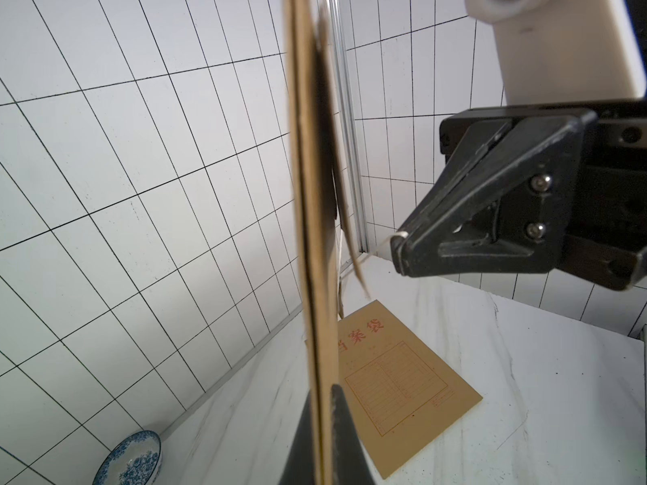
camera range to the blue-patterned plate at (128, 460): 0.518 metres
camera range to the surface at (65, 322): 0.441 metres
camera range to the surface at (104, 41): 0.402 metres
